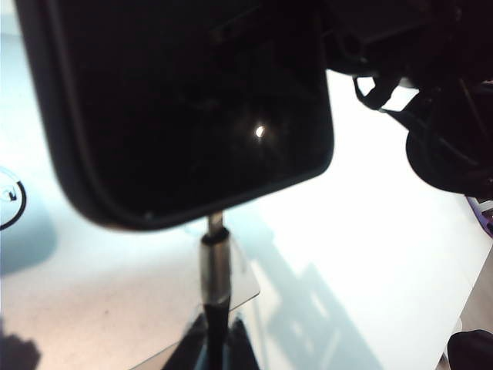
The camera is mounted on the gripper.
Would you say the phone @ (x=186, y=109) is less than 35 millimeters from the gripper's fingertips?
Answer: no
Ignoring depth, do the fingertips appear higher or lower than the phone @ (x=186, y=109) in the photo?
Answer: lower
